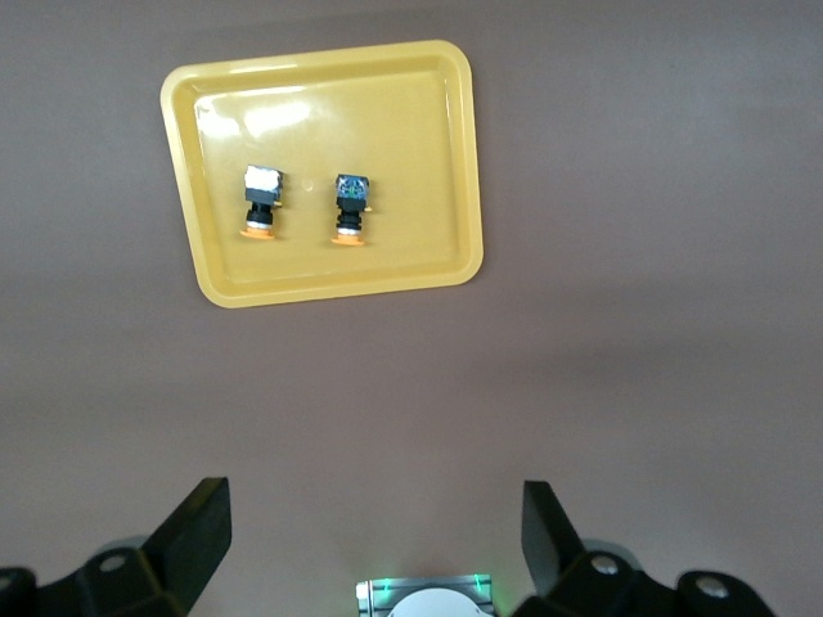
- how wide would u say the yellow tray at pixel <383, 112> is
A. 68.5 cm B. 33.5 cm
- B
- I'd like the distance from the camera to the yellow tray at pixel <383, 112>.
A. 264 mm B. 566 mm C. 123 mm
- B
